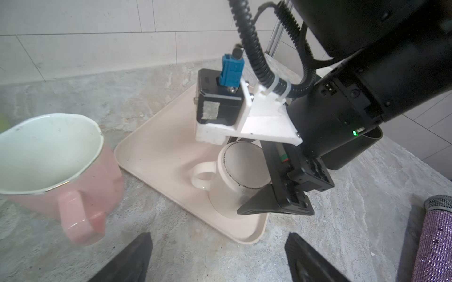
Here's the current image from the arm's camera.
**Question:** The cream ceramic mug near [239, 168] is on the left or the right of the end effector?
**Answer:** The cream ceramic mug near [239, 168]? right.

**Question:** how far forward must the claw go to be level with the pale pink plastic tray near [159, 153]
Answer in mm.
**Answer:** About 186 millimeters.

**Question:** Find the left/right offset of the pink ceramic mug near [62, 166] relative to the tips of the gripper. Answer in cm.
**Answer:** Should be 18.5 centimeters left.

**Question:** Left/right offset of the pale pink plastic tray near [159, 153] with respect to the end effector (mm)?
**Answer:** Estimate: 108 millimeters left.

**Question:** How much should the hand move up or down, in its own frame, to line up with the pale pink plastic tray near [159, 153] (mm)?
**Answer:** You'd move 48 millimeters down.

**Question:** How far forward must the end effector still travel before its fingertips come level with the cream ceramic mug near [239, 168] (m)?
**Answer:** 0.101 meters from the fingertips.

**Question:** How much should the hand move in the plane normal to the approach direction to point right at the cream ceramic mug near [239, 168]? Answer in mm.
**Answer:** Move the gripper 24 millimeters right and 22 millimeters down.

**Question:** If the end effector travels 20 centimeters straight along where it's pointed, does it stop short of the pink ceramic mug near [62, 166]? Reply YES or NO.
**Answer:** NO.

